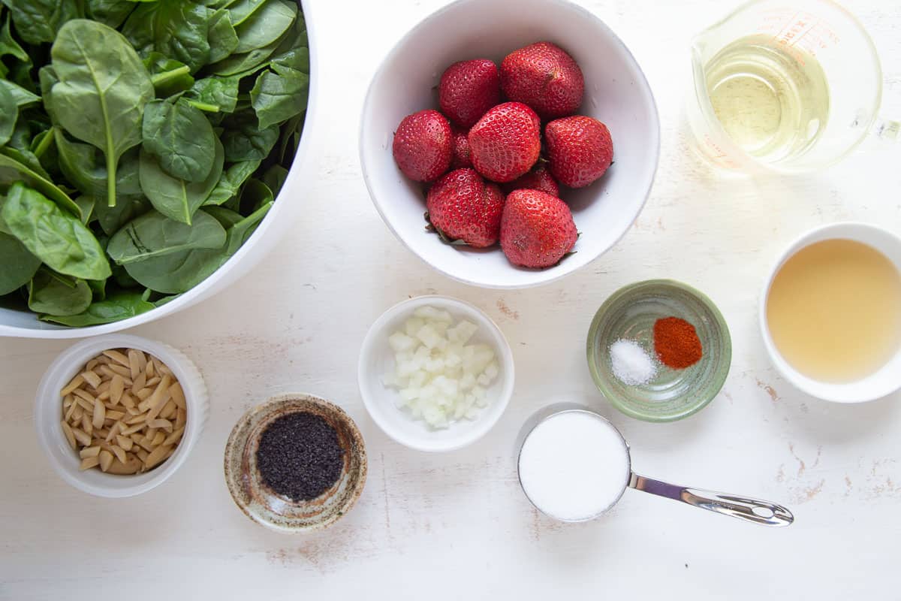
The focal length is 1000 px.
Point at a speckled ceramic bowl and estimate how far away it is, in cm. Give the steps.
Pixel: (269, 498)
Endpoints: (225, 462), (364, 473)
Apparent size = sqrt((364 - 225)**2 + (473 - 462)**2) = 139 px
Actual size ~ 7.8 cm
Depth = focal length * actual size / apparent size = 1000 * 7.8 / 139 = 56.1 cm
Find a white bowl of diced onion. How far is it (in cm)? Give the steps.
Pixel: (435, 373)
Endpoints: (378, 319), (492, 425)
Apparent size = sqrt((492 - 378)**2 + (425 - 319)**2) = 156 px
Actual size ~ 8.8 cm
Depth = focal length * actual size / apparent size = 1000 * 8.8 / 156 = 56.4 cm
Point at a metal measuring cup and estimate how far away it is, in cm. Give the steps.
Pixel: (659, 487)
Endpoints: (522, 433), (787, 524)
Apparent size = sqrt((787 - 522)**2 + (524 - 433)**2) = 280 px
Actual size ~ 15.3 cm
Depth = focal length * actual size / apparent size = 1000 * 15.3 / 280 = 54.6 cm
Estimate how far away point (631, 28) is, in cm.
55.5
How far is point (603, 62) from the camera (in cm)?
48.3
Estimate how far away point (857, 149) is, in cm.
56.6
